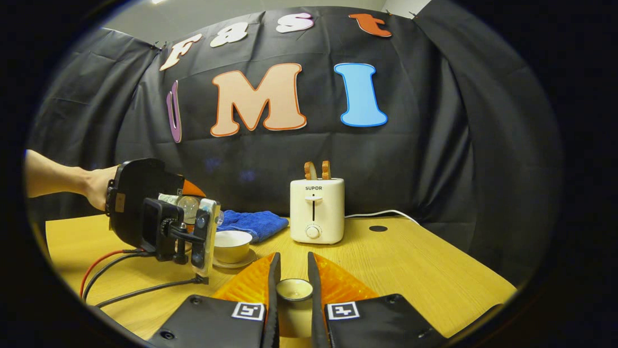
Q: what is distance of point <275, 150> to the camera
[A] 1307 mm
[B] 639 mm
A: [B]
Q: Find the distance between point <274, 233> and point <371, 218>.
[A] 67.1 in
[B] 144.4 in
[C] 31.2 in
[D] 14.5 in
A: [D]
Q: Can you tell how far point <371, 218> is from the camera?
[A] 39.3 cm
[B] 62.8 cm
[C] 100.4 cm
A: [B]
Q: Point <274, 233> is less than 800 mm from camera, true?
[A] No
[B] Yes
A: [B]
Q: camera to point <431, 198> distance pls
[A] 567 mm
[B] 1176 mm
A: [A]
